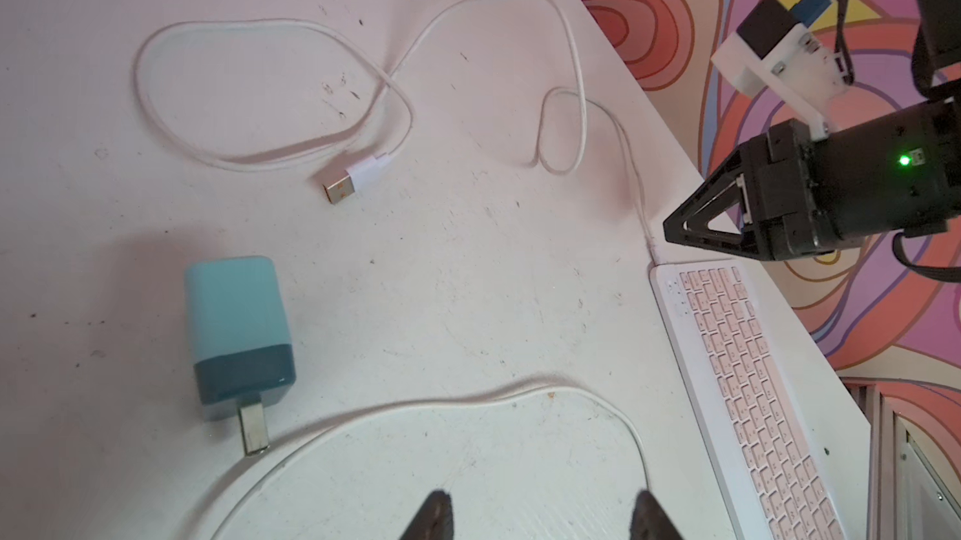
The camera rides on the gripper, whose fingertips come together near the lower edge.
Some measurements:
**Question:** In image terms, is the teal block charger left of the end effector?
**Answer:** yes

**Question:** how far is the teal block charger in front of gripper along the direction its pointing
Round it. Write numbers in words.
**Answer:** five centimetres

